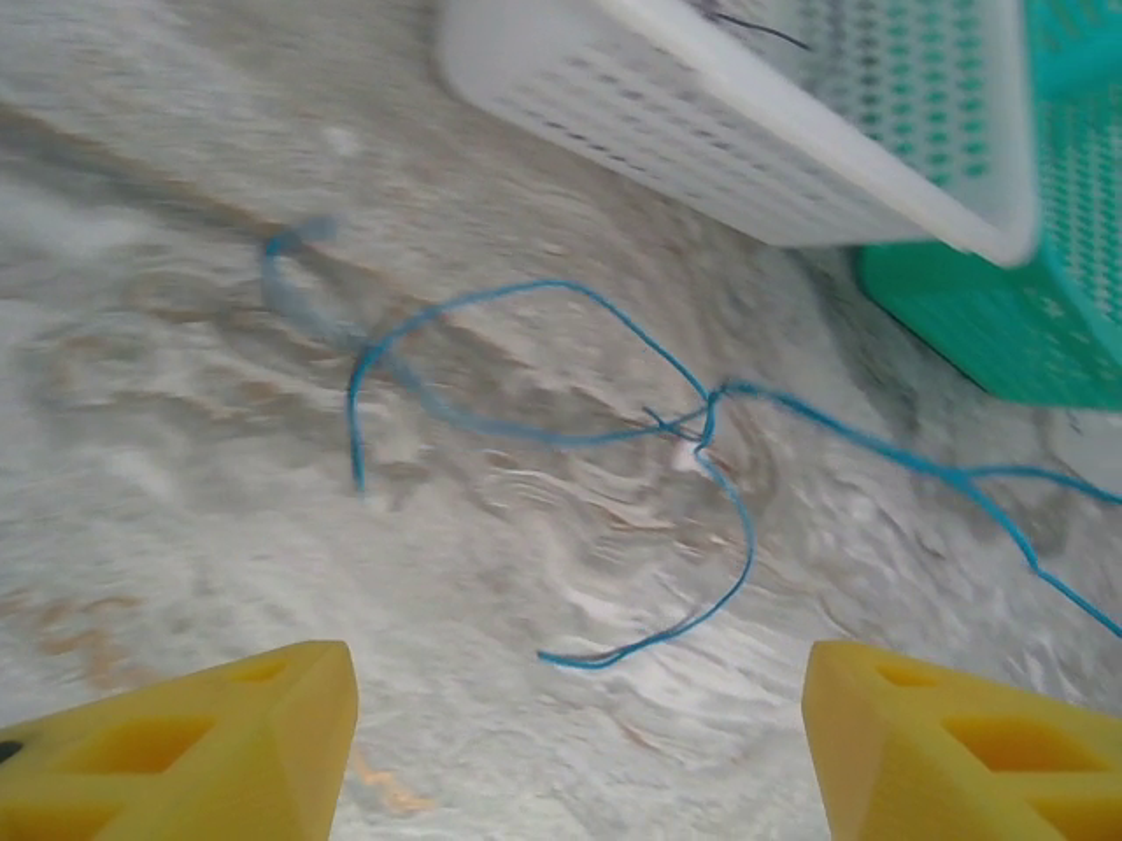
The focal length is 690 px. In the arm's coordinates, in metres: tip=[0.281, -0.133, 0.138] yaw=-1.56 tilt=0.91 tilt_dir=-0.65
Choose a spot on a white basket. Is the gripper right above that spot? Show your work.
White basket: at (793, 114)
Where the gripper would land: (302, 629)
Error right in the image: about 0.081 m
Error up in the image: about 0.133 m
Image right, in the arm's axes = (cos(yaw), sin(yaw)) = (cos(-1.56), sin(-1.56)) = (0.011, -1.000)
Image up, in the arm's axes = (-sin(yaw), cos(yaw)) = (1.000, 0.011)
Move = error right * image right + error up * image up = 0.081 * (0.011, -1.000) + 0.133 * (1.000, 0.011) = (0.134, -0.080) m
Target = tip + move = (0.281, -0.133) + (0.134, -0.080) = (0.415, -0.213) m
Distance to move = sqrt(0.134^2 + (-0.080)^2) = 0.156 m
Lined up (within 0.02 m)? 0.156 >= 0.02, so no
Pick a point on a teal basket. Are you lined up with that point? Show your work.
Teal basket: at (1035, 332)
Where the gripper would land: (302, 629)
Error right in the image: about 0.335 m
Error up in the image: about 0.138 m
Image right, in the arm's axes = (cos(yaw), sin(yaw)) = (cos(-1.56), sin(-1.56)) = (0.011, -1.000)
Image up, in the arm's axes = (-sin(yaw), cos(yaw)) = (1.000, 0.011)
Move = error right * image right + error up * image up = 0.335 * (0.011, -1.000) + 0.138 * (1.000, 0.011) = (0.142, -0.333) m
Target = tip + move = (0.281, -0.133) + (0.142, -0.333) = (0.423, -0.466) m
Distance to move = sqrt(0.142^2 + (-0.333)^2) = 0.362 m
Lined up (within 0.02 m)? 0.362 >= 0.02, so no
